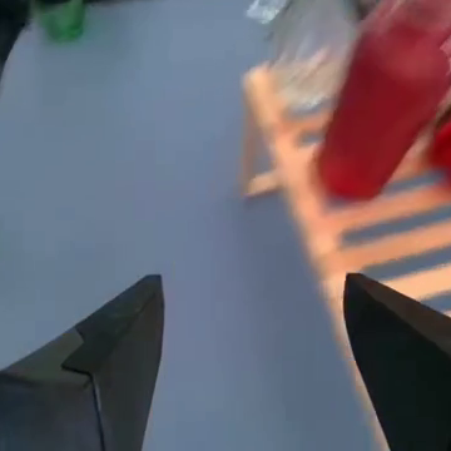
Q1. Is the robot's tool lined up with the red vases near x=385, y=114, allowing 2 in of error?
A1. no

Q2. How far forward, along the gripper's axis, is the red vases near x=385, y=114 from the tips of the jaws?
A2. 4.3 in

